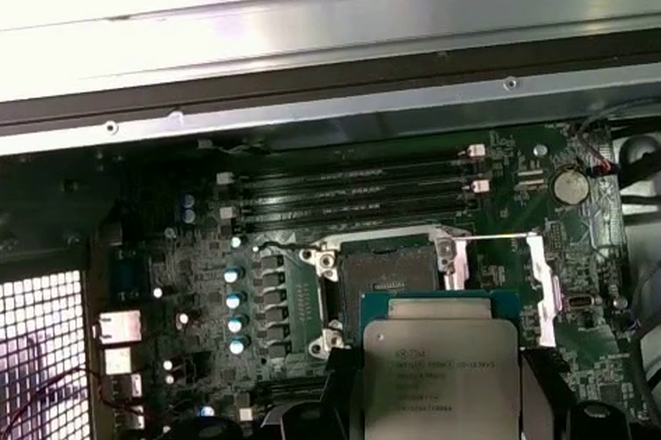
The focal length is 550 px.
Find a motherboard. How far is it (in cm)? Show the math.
Position in the image: (256, 246)
Edge pixels: (111, 293), (627, 269)
Size in the image = sqrt((627 - 111)^2 + (293 - 269)^2) = 517 px
Physical size: about 30.3 cm
Depth = focal length * physical size / size in the image = 550 * 30.3 / 517 = 32.2 cm
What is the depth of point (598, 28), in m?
0.364
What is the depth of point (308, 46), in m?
0.369
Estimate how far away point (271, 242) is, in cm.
33.1
